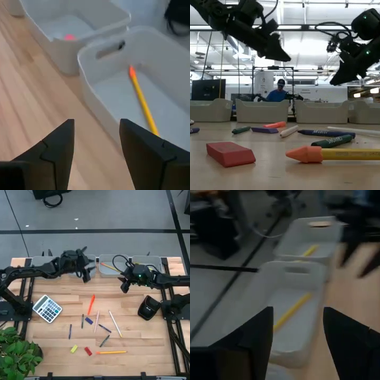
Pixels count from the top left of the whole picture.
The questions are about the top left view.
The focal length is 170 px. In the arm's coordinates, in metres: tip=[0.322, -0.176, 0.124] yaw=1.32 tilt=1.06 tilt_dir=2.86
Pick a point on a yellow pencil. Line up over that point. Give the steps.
Yellow pencil: pixel (142, 100)
Going straight down, the gripper lands at: (87, 178)
Error right in the picture: about 0.086 m
Error up in the picture: about 0.111 m
Picture right, in the arm's axes = (cos(yaw), sin(yaw)) = (cos(1.32), sin(1.32)) = (0.248, 0.969)
Picture up, in the arm's axes = (-sin(yaw), cos(yaw)) = (-0.969, 0.248)
Move = error right * picture right + error up * picture up = 0.086 * (0.248, 0.969) + 0.111 * (-0.969, 0.248) = (-0.086, 0.111) m
New position = tip + move = (0.322, -0.176) + (-0.086, 0.111) = (0.236, -0.065) m
Distance to move = sqrt((-0.086)^2 + 0.111^2) = 0.140 m
Lined up before moving (within 0.02 m)? 0.140 >= 0.02, so no
